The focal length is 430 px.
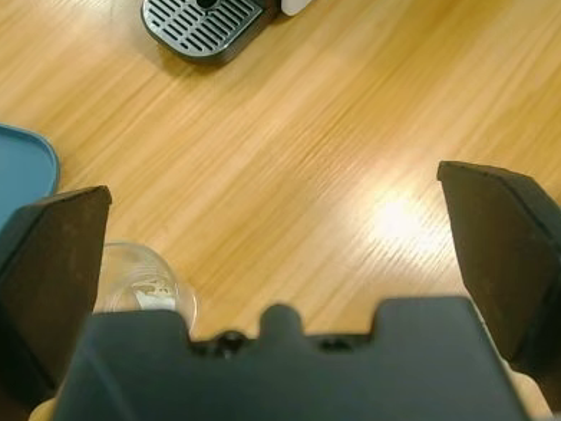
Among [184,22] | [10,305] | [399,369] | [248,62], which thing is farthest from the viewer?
[248,62]

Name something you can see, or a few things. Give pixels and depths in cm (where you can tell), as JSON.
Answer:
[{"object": "desk", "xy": [403, 76], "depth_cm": 36.8}, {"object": "empty glass", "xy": [141, 280]}]

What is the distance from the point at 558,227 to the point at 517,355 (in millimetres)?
27

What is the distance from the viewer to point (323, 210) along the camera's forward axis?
1.094ft

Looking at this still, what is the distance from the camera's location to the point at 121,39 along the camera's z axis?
1.199 ft

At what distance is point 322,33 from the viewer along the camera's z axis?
1.232ft

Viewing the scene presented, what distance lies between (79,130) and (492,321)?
336 mm

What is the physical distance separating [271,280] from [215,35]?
0.199m

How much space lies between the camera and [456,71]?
37.2 centimetres

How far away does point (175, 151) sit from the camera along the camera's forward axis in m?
0.341

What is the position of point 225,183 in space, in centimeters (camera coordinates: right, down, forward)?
(-4.3, -2.1, 33.6)

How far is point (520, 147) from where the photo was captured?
355 mm

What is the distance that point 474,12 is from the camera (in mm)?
388

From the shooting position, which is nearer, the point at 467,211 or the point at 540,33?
the point at 467,211

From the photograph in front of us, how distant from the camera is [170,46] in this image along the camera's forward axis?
13.28 inches

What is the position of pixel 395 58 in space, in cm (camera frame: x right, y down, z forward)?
(9.9, -13.1, 37.2)

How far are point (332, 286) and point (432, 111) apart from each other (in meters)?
0.170
